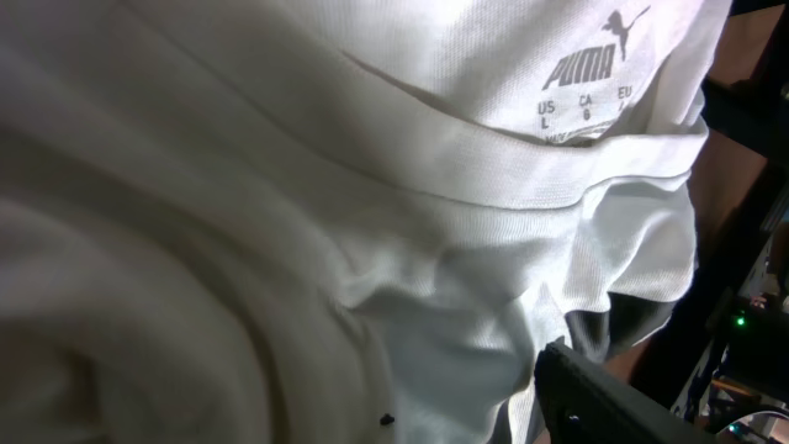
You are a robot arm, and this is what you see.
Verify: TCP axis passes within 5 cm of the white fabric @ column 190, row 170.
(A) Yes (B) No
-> (B) No
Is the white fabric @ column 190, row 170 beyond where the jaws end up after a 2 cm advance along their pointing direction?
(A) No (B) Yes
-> (A) No
